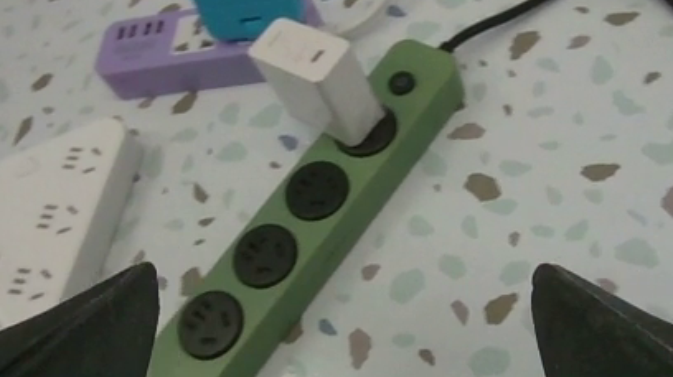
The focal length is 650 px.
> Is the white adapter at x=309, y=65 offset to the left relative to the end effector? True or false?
True.
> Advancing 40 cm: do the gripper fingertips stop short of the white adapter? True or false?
False.
